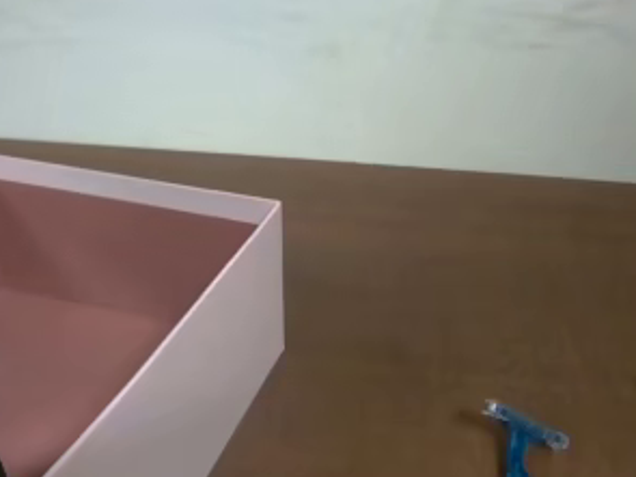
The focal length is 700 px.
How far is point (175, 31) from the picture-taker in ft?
1.955

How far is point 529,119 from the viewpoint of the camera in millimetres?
591

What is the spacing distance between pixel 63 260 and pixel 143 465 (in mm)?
177

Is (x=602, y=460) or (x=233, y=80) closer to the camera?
(x=602, y=460)

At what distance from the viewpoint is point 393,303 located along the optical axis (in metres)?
0.439

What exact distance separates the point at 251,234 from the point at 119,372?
105 millimetres

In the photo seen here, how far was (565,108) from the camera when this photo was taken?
1.908 ft

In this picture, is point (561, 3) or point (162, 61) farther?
point (162, 61)

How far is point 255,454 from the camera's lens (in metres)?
0.330

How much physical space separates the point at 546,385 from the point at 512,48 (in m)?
0.305

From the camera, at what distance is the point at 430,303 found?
439 mm

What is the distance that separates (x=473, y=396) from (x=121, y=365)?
0.616 ft

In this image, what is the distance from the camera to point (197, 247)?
0.362m

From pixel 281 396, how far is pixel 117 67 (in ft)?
1.239

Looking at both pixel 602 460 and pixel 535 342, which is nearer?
pixel 602 460

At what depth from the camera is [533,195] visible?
57.9 cm

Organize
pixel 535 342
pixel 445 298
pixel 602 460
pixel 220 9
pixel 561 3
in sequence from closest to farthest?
pixel 602 460, pixel 535 342, pixel 445 298, pixel 561 3, pixel 220 9

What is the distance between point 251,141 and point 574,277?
1.019 feet

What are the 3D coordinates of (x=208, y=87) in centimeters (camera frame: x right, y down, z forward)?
(-9.5, -13.2, 61.7)

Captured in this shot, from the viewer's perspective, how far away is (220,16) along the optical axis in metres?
0.584

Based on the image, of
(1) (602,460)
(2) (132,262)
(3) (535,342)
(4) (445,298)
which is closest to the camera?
(1) (602,460)

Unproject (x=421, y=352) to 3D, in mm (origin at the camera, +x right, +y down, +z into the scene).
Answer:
(59, 65, 395)

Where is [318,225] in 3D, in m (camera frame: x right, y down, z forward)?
(0.001, -0.010, 0.528)
